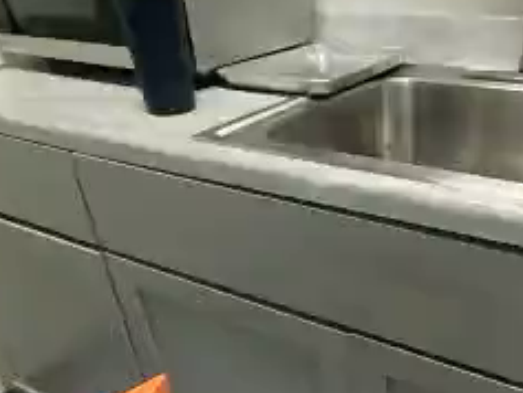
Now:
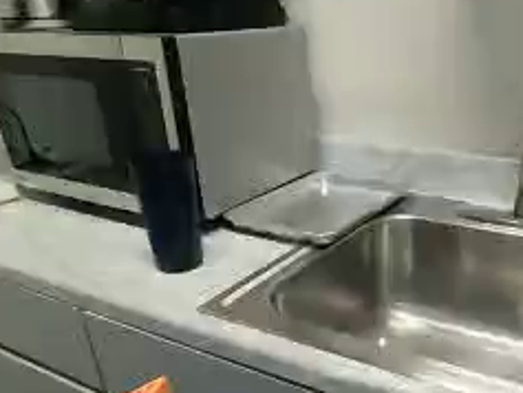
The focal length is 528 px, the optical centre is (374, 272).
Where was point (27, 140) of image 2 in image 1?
[7, 7]
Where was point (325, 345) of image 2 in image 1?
[323, 162]
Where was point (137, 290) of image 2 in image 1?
[129, 130]
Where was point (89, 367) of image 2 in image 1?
[82, 222]
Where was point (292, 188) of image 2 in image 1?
[289, 55]
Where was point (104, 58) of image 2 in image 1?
out of view
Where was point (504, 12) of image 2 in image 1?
out of view
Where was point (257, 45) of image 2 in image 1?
out of view
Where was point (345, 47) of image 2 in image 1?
out of view
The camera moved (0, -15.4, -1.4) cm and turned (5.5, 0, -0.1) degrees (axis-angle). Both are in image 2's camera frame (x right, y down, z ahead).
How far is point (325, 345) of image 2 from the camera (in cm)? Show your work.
In image 1: (323, 162)
Lens distortion: small
Without the rotation = (323, 162) rotated by (-5.5, 0, 0.1) degrees = (324, 214)
Disparity in y = 214 − 345 = -131 px
Pixels from centre = 214 − 272 = -58 px
Depth = (focal length × move down − pixels from centre × move ahead) ÷ disparity = (528 × (-15.4) − (-58) × (-1.4)) ÷ (-131) = (-8131.2 − 81.2) ÷ (-131) = -8212.4 ÷ (-131) = 62.7 cm
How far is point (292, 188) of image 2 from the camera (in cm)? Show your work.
In image 1: (289, 55)
Lens distortion: small
Without the rotation = (289, 55) rotated by (-5.5, 0, 0.1) degrees = (292, 112)
Disparity in y = 112 − 188 = -76 px
Pixels from centre = 112 − 272 = -160 px
Depth = (focal length × move down − pixels from centre × move ahead) ÷ disparity = (528 × (-15.4) − (-160) × (-1.4)) ÷ (-76) = (-8131.2 − 224) ÷ (-76) = -8355.2 ÷ (-76) = 109.9 cm
